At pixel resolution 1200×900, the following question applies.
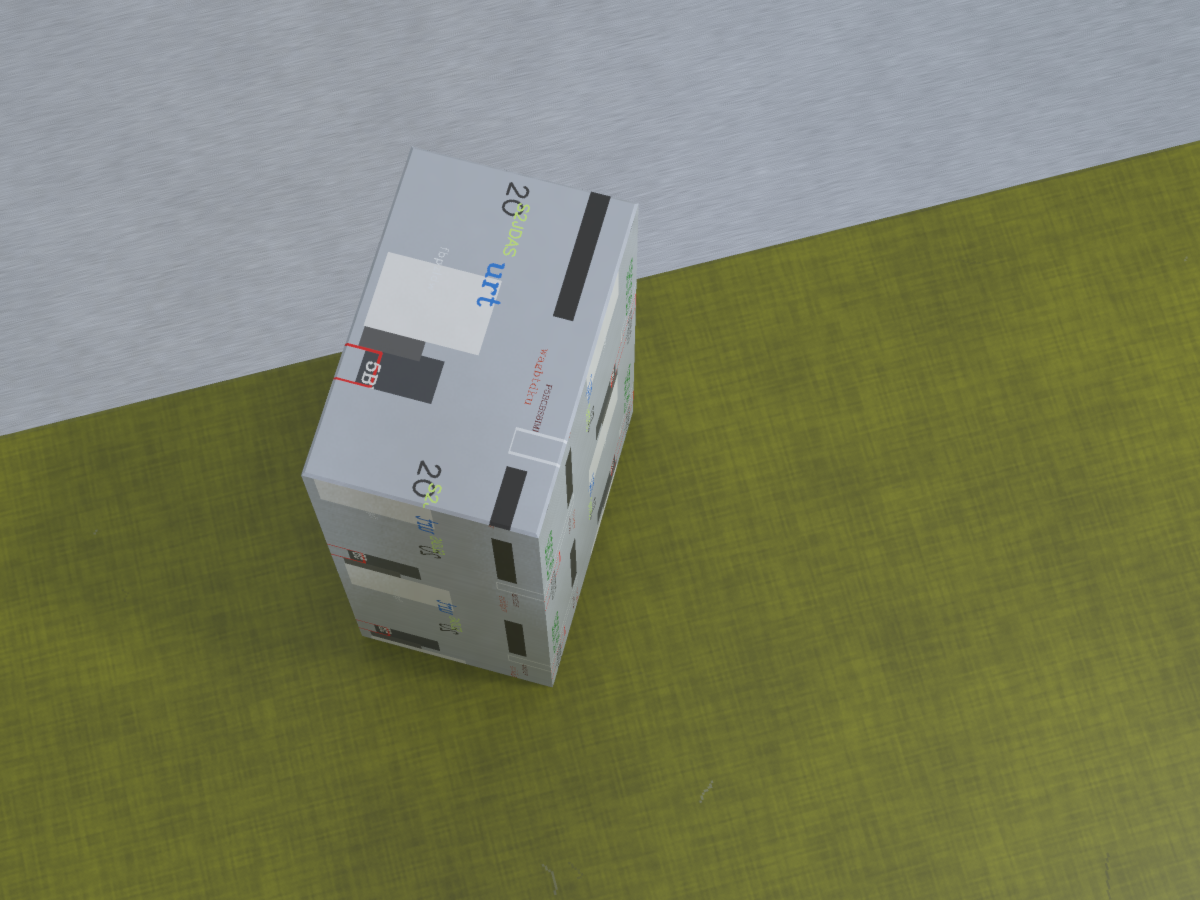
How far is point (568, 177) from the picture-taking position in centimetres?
182.6

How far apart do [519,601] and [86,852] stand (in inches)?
6.59

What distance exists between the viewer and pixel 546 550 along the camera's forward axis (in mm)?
612

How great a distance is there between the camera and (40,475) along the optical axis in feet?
2.478

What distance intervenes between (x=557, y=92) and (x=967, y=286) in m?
1.107

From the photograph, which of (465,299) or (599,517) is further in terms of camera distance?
(599,517)

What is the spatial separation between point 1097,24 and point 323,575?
1270 millimetres

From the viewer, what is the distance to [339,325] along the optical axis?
1788 mm

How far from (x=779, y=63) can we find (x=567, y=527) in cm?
125.6

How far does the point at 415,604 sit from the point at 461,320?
0.110 m

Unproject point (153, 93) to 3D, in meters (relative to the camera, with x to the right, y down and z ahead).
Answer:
(-0.341, -0.272, 1.850)

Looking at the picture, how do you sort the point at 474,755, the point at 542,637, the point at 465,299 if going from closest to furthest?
the point at 465,299 < the point at 542,637 < the point at 474,755

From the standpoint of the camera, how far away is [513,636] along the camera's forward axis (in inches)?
26.98

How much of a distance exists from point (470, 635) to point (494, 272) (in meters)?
0.134

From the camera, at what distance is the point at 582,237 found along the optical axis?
0.611 m

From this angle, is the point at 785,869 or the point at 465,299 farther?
the point at 785,869

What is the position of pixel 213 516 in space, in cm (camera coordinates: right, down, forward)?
(-12.0, 2.1, 75.1)

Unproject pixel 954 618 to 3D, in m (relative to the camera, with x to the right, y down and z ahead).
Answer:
(0.108, 0.051, 0.739)

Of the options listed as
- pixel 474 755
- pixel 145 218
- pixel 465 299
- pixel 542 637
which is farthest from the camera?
pixel 145 218

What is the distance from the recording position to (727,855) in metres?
0.716

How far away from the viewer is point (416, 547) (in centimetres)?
62.4

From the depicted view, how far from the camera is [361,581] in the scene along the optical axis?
2.211 feet

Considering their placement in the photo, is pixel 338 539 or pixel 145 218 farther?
pixel 145 218
